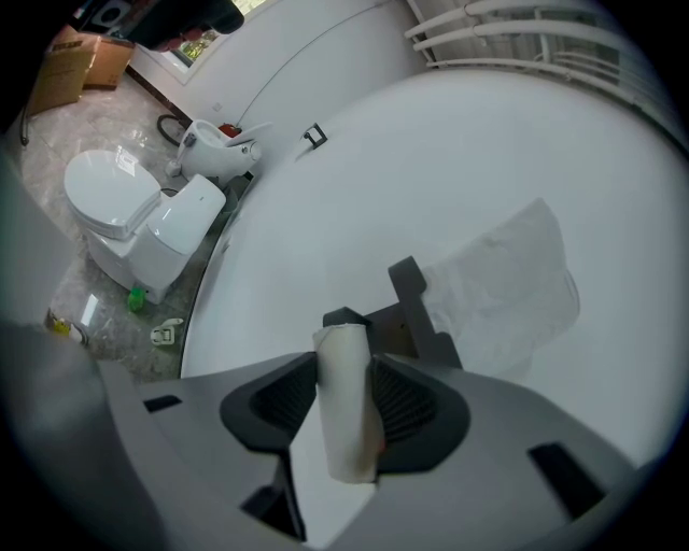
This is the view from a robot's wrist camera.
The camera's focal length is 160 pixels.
Distance of pixel (401,400) relative to the holder seen at (406,281) (inches)? Number only.
2.7
Pixel (373,313): less than 4 inches from camera?
No
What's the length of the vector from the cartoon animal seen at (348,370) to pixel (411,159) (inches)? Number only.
Not in this picture
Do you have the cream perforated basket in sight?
No
